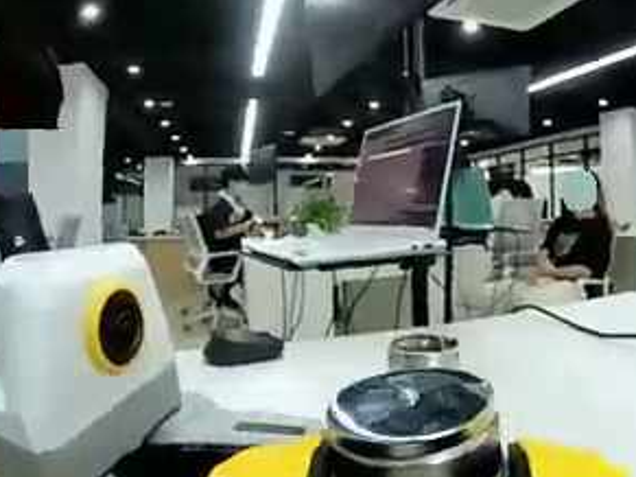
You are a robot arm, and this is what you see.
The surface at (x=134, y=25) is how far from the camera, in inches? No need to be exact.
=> approx. 150 in
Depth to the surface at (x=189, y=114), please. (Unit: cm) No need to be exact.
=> approx. 572 cm
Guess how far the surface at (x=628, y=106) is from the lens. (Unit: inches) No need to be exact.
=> approx. 195 in
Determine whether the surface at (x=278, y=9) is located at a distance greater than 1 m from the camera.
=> yes
